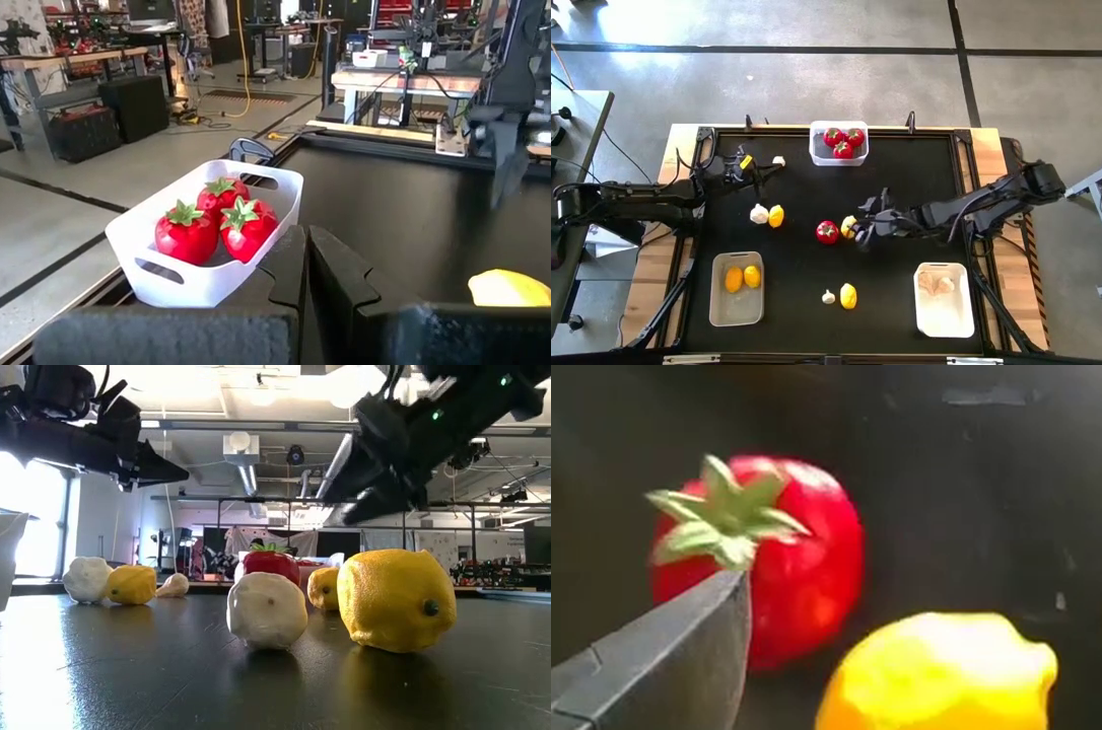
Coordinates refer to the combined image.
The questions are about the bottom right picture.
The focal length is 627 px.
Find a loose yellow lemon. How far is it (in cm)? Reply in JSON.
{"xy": [939, 697], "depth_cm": 16.1}
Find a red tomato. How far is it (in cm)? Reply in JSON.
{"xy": [773, 555], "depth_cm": 18.0}
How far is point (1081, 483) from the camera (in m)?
0.242
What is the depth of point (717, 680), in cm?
8.8
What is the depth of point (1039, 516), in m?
0.238
